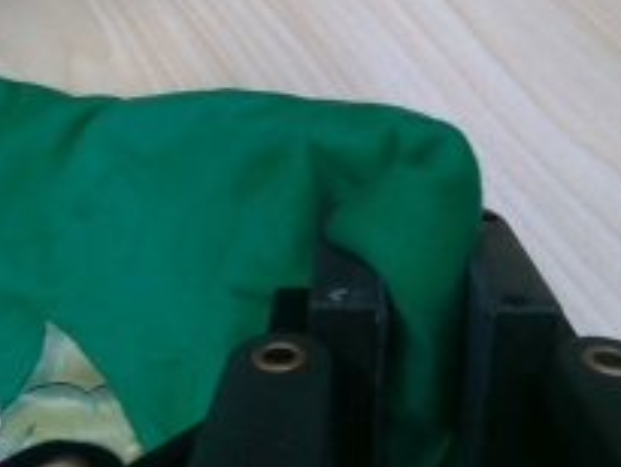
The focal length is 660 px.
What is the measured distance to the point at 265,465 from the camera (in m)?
0.058

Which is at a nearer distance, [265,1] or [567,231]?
[567,231]

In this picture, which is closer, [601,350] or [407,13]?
[601,350]

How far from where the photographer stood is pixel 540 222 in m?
0.203

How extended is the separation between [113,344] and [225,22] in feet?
0.393

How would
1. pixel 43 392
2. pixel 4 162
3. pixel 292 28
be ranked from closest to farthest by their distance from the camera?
1. pixel 43 392
2. pixel 4 162
3. pixel 292 28

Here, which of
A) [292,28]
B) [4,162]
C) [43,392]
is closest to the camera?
[43,392]

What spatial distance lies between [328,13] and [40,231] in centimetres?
12.4

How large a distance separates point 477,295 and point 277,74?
0.162 m

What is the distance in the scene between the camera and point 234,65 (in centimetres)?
23.0

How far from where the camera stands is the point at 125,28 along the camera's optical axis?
0.239 metres

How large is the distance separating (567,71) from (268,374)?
0.631 ft

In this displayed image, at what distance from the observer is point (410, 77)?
22.5 cm

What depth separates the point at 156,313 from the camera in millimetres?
194

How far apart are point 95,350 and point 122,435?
25 millimetres

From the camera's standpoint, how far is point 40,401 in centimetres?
19.2

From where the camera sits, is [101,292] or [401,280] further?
[101,292]

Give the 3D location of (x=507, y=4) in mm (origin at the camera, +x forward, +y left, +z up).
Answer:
(234, -72, 84)

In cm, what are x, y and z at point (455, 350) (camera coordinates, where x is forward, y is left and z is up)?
(8.8, -2.0, -1.6)

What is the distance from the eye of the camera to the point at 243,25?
0.775 feet

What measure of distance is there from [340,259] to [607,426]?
0.134ft

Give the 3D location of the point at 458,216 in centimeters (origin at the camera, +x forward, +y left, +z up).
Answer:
(9.0, -2.1, 0.2)

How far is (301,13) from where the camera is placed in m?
0.237
